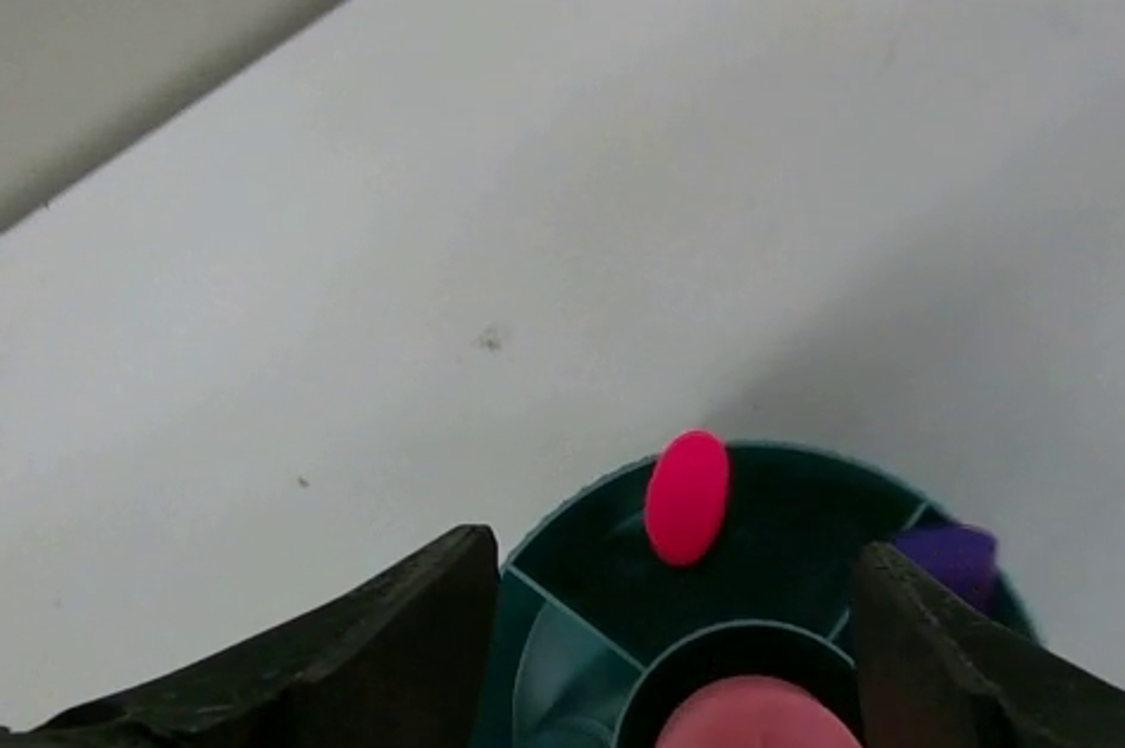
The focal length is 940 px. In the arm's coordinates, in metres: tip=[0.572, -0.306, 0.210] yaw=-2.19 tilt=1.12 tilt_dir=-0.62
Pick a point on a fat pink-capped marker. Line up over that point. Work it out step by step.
Fat pink-capped marker: at (692, 475)
Going straight down, the gripper lands at: (680, 593)
Gap right in the picture ≈ 0.003 m
Gap up in the picture ≈ 0.024 m
Picture right, in the arm's axes = (cos(yaw), sin(yaw)) = (cos(-2.19), sin(-2.19)) = (-0.580, -0.814)
Picture up, in the arm's axes = (-sin(yaw), cos(yaw)) = (0.814, -0.580)
Move = gap right * picture right + gap up * picture up = 0.003 * (-0.580, -0.814) + 0.024 * (0.814, -0.580) = (0.018, -0.016) m
New position = tip + move = (0.572, -0.306) + (0.018, -0.016) = (0.590, -0.322) m
Length of the move = sqrt(0.018^2 + (-0.016)^2) = 0.024 m
Lined up already (within 0.02 m)? 0.024 >= 0.02, so no
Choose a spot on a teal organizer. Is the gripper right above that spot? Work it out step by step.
Teal organizer: at (606, 625)
Going straight down, the gripper lands at: (680, 593)
Gap right in the picture ≈ -0.018 m
Gap up in the picture ≈ -0.007 m
Picture right, in the arm's axes = (cos(yaw), sin(yaw)) = (cos(-2.19), sin(-2.19)) = (-0.580, -0.814)
Picture up, in the arm's axes = (-sin(yaw), cos(yaw)) = (0.814, -0.580)
Move = gap right * picture right + gap up * picture up = -0.018 * (-0.580, -0.814) + (-0.007) * (0.814, -0.580) = (0.005, 0.019) m
New position = tip + move = (0.572, -0.306) + (0.005, 0.019) = (0.577, -0.287) m
Length of the move = sqrt(0.005^2 + 0.019^2) = 0.01965 m
Lined up (within 0.02 m)? 0.01965 < 0.02, so yes
